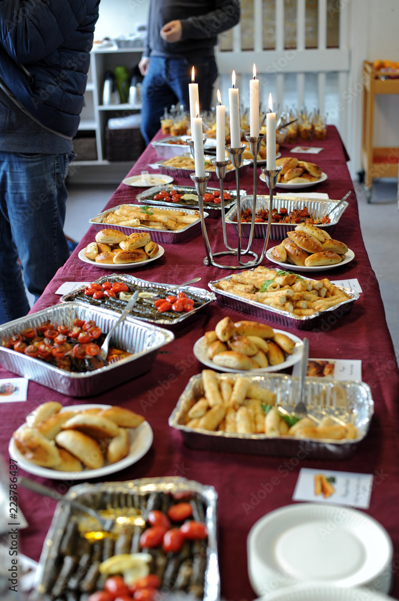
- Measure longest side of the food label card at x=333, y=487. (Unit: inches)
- 4.3 in
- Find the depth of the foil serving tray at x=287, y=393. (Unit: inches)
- 58.2 in
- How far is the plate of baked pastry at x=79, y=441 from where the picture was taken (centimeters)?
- 134.0 cm
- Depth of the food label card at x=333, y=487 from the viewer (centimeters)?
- 132.4 cm
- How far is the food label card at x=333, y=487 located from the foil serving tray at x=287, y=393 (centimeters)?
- 20.5 cm
